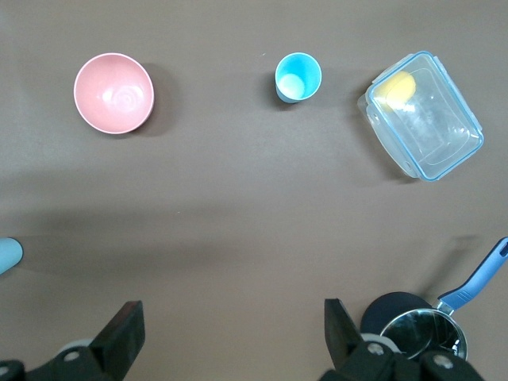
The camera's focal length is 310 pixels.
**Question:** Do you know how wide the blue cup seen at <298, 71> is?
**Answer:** 8.3 cm

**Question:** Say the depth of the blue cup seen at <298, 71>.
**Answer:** 55.4 cm

